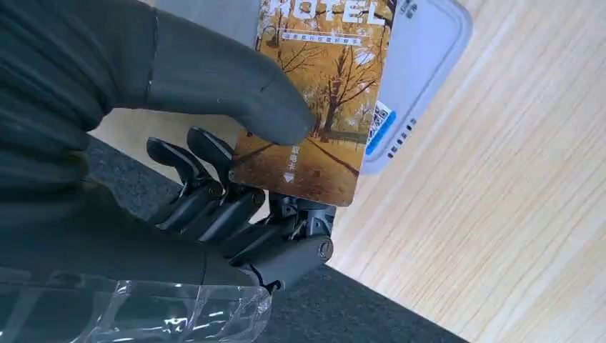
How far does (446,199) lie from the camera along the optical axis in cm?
18.2

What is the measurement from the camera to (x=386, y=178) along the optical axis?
0.177 metres

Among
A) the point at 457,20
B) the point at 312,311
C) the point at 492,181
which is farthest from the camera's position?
the point at 312,311

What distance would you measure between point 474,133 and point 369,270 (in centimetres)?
10.1

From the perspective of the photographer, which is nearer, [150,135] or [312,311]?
[150,135]

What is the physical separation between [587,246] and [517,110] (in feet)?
0.338

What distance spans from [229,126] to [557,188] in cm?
19.5

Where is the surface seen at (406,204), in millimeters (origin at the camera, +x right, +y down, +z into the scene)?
(60, 18, 181)

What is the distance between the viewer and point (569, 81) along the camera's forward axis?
0.167 metres

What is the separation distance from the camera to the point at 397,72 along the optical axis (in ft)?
0.470

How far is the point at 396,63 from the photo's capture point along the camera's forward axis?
0.142m

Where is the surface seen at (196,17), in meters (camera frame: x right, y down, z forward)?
(-0.052, -0.077, 0.151)

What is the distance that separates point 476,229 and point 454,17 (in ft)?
0.400

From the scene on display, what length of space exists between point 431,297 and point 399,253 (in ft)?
0.132

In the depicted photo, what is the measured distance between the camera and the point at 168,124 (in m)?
0.167

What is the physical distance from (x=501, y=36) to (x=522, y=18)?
1.4 centimetres

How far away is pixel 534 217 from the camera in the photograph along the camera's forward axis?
187 millimetres

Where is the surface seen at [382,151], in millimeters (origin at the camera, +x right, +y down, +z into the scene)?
(40, -11, 156)

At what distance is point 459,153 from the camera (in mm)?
175

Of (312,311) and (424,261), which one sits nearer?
(424,261)

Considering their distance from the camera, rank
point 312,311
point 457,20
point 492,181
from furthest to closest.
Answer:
point 312,311
point 492,181
point 457,20

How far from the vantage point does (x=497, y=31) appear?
160mm

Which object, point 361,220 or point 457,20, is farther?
point 361,220
